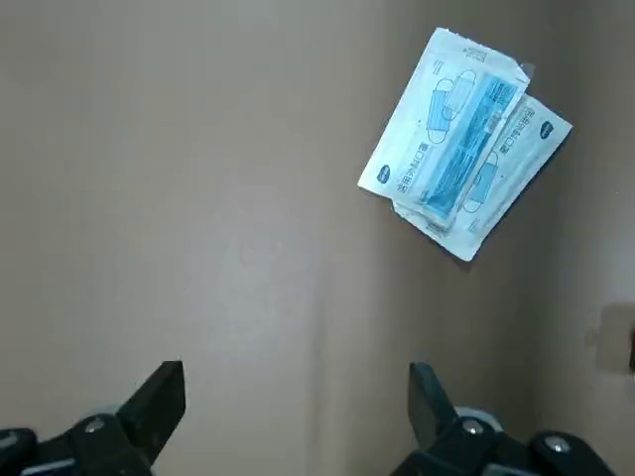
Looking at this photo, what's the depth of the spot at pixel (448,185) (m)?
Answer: ~0.546 m.
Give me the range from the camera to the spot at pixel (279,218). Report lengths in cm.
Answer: ~58.5 cm.
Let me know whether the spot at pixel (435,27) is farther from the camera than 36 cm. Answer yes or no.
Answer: Yes.
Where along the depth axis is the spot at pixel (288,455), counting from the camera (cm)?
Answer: ~63.8 cm.
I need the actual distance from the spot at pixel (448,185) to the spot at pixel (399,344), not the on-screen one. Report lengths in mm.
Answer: ~255 mm.
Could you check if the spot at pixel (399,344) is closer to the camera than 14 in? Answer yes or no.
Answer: No.
